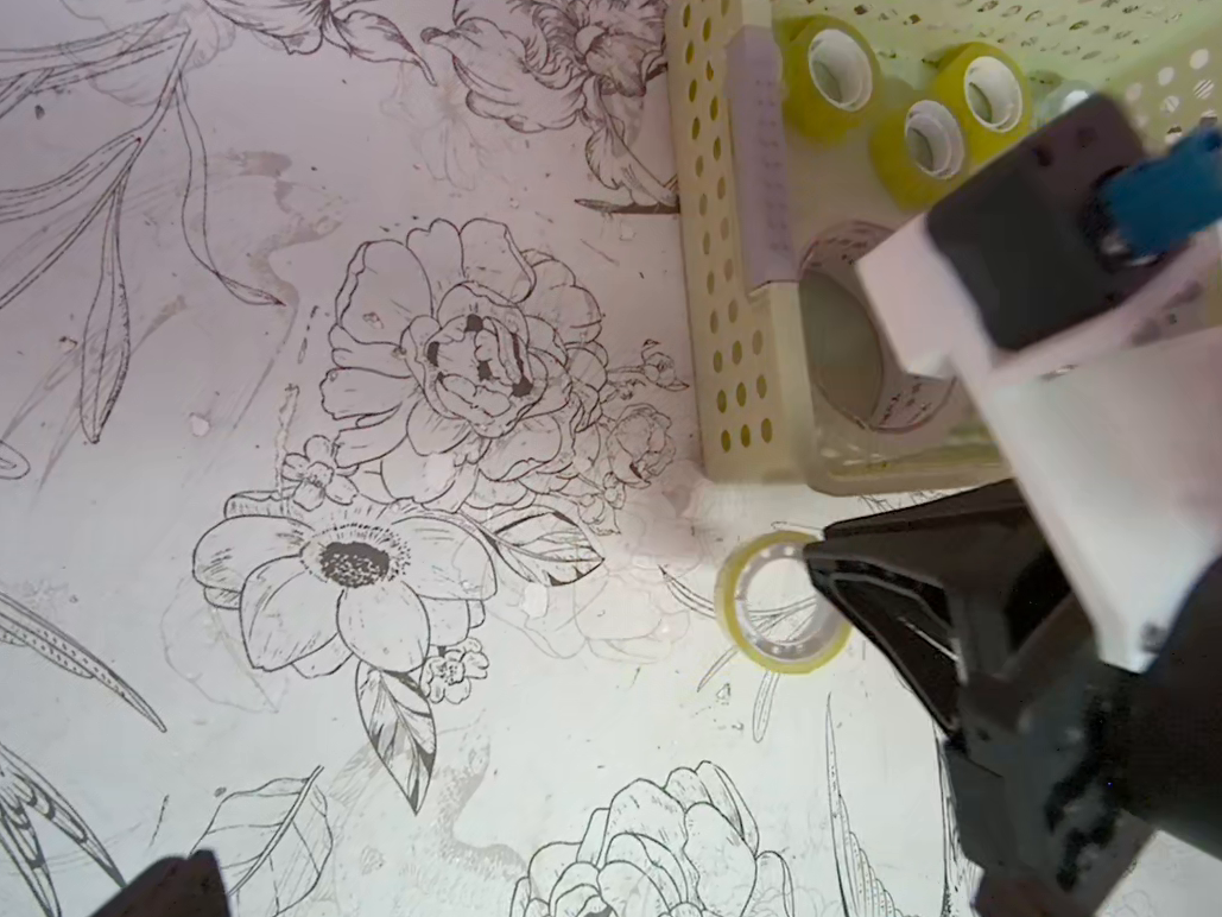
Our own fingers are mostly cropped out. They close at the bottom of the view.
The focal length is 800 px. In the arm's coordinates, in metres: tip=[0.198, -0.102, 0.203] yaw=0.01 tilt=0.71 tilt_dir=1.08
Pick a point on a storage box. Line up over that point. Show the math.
Storage box: pixel (713, 251)
Spot straight below the gripper: (382, 697)
Offset right in the picture: about 0.111 m
Offset up in the picture: about 0.150 m
Picture right, in the arm's axes = (cos(yaw), sin(yaw)) = (cos(0.01), sin(0.01)) = (1.000, 0.010)
Picture up, in the arm's axes = (-sin(yaw), cos(yaw)) = (-0.010, 1.000)
Move = offset right * picture right + offset up * picture up = 0.111 * (1.000, 0.010) + 0.150 * (-0.010, 1.000) = (0.110, 0.151) m
Goal = tip + move = (0.198, -0.102) + (0.110, 0.151) = (0.308, 0.049) m
Distance to move = sqrt(0.110^2 + 0.151^2) = 0.187 m
Lined up to begin with (within 0.02 m)? 0.187 >= 0.02, so no
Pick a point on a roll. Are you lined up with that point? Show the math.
Roll: pixel (776, 601)
Spot straight below the gripper: (382, 697)
Offset right in the picture: about 0.156 m
Offset up in the picture: about 0.027 m
Picture right, in the arm's axes = (cos(yaw), sin(yaw)) = (cos(0.01), sin(0.01)) = (1.000, 0.010)
Picture up, in the arm's axes = (-sin(yaw), cos(yaw)) = (-0.010, 1.000)
Move = offset right * picture right + offset up * picture up = 0.156 * (1.000, 0.010) + 0.027 * (-0.010, 1.000) = (0.156, 0.029) m
Goal = tip + move = (0.198, -0.102) + (0.156, 0.029) = (0.354, -0.073) m
Distance to move = sqrt(0.156^2 + 0.029^2) = 0.159 m
Lined up (within 0.02 m)? 0.159 >= 0.02, so no
